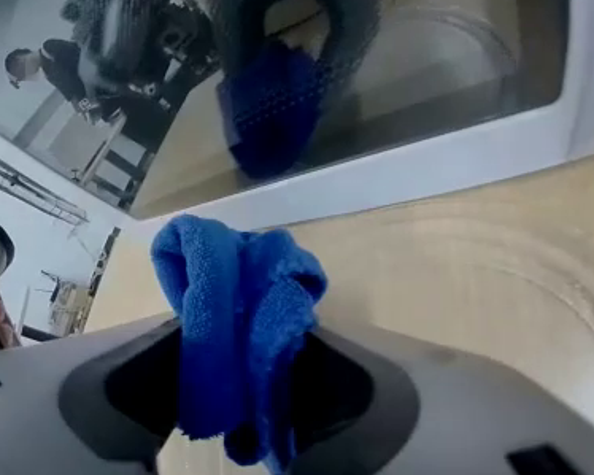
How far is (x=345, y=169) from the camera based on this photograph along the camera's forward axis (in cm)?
10.6

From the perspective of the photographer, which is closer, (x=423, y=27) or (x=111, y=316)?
(x=423, y=27)

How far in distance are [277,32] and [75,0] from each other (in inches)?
2.72

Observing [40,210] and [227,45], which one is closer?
[227,45]

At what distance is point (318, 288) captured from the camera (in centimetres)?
10.7

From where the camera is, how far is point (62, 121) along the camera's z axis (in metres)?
0.08

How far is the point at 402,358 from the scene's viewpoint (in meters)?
0.08

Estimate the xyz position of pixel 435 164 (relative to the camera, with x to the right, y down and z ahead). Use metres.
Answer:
(0.061, -0.029, 0.098)

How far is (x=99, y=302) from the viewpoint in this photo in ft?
0.89

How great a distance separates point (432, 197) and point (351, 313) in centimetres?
7.4

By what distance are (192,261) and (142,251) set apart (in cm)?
24.4

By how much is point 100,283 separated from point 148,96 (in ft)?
1.15

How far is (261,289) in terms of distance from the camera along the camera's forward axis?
9.0cm

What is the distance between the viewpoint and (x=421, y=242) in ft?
0.41

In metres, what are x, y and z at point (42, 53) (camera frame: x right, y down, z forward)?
(-0.098, -0.072, 0.043)

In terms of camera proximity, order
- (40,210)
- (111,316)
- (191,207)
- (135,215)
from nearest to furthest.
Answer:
(191,207)
(135,215)
(111,316)
(40,210)

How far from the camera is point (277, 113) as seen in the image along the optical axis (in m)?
0.08

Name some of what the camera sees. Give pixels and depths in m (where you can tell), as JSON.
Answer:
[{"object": "glass plate", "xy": [523, 291]}, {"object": "bunched blue cloth", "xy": [242, 283], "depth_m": 0.092}]
